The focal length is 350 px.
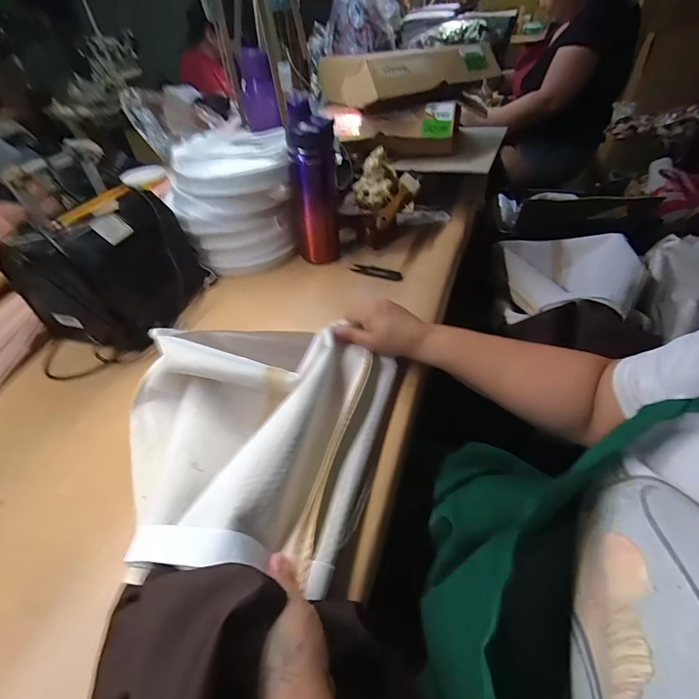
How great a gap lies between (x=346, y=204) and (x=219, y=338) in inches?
14.46

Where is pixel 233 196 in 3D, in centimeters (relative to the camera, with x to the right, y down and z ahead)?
(-17.5, -23.0, 53.3)

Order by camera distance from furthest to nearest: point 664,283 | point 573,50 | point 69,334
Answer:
point 573,50 → point 664,283 → point 69,334

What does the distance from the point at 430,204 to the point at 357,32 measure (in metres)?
0.39

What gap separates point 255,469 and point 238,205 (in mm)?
421

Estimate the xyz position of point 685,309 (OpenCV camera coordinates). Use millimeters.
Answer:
(682, -82, 721)

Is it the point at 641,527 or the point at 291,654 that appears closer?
the point at 641,527

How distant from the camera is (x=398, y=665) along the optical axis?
0.26 meters

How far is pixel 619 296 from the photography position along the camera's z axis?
644mm

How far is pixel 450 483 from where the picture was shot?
400mm

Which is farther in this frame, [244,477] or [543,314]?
[543,314]

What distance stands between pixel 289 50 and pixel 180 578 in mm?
969

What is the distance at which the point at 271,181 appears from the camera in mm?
537

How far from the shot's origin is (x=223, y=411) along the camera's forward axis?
37.1 cm

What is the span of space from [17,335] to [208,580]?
502mm

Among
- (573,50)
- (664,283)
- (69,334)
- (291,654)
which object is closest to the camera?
(291,654)

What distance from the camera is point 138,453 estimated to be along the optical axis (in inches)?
14.56

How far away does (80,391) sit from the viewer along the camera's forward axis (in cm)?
43.8

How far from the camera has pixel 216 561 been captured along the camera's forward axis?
0.24 metres

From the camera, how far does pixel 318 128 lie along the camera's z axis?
1.567 feet

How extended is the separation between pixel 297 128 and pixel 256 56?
25.9 cm

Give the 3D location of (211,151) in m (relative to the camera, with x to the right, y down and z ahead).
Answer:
(-0.224, -0.323, 0.578)

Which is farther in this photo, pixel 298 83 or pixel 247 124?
pixel 298 83
